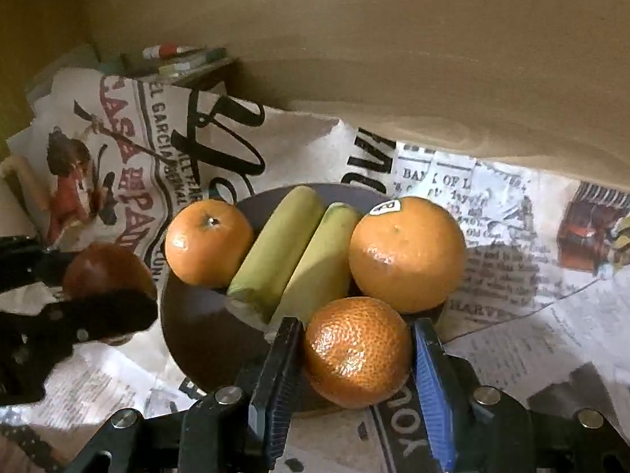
Please work out how wide the mandarin located at (357,352) is.
Answer:
3.4 centimeters
If you measured straight from the mandarin located at (357,352) to the plate located at (193,334) with a ruler, what would you get?
Answer:
15.2 centimeters
Which of the plate located at (193,334) and the mandarin located at (357,352) is at the greater distance from the camera?
Answer:
the plate
